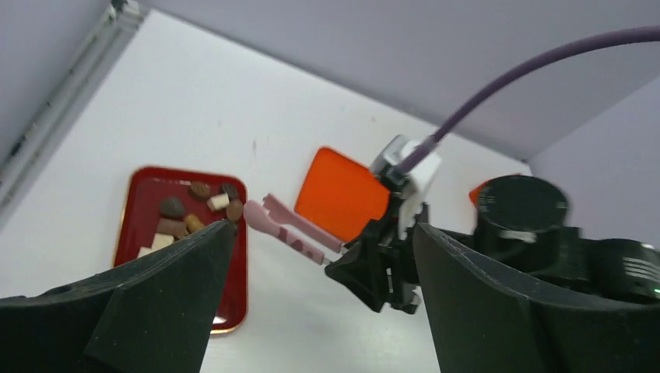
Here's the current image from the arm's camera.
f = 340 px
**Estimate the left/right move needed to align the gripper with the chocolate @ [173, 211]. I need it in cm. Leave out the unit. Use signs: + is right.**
-22.8

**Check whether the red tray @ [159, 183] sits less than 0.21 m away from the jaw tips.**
no

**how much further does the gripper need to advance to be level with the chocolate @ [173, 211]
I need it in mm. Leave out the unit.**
194

